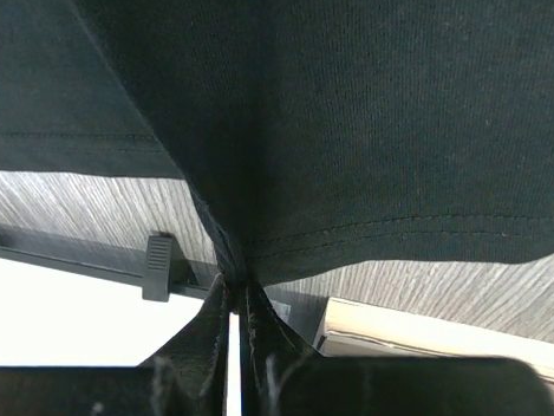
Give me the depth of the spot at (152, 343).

In camera coordinates, the spot at (152, 343) has a depth of 0.223 m.

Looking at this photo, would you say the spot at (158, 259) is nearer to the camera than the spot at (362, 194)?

no

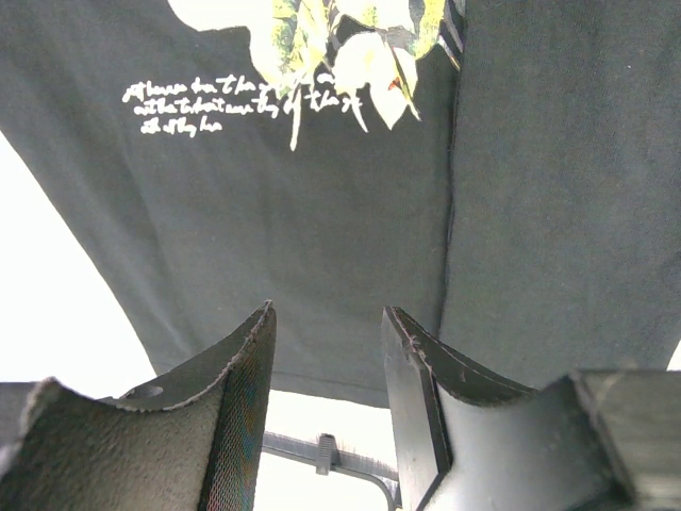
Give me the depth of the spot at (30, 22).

In camera coordinates, the spot at (30, 22) has a depth of 0.194 m.

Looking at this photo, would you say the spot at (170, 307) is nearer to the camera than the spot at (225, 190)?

no

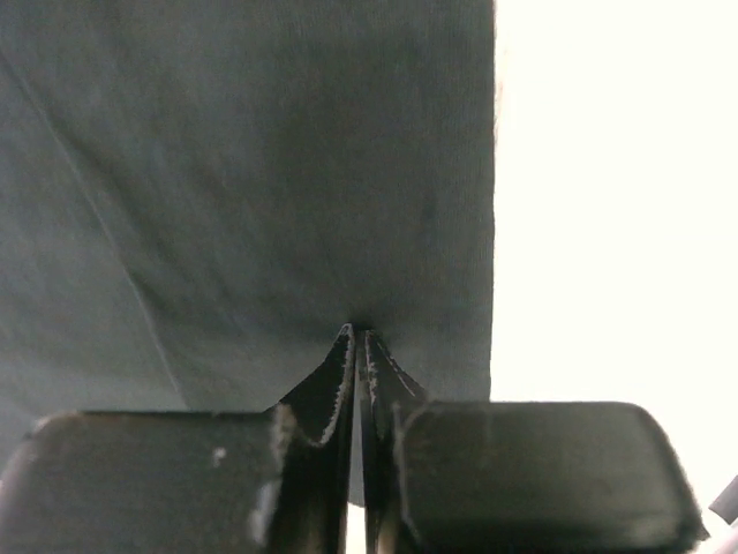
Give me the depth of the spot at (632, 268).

In camera coordinates, the spot at (632, 268) has a depth of 0.125 m.

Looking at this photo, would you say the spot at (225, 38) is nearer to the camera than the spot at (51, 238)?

yes

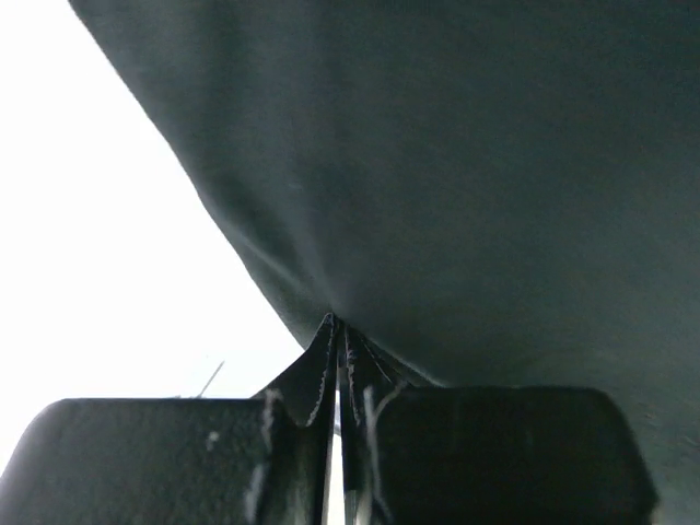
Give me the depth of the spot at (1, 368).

In camera coordinates, the spot at (1, 368) has a depth of 0.287 m.

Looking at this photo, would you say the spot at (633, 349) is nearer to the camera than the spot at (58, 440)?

no

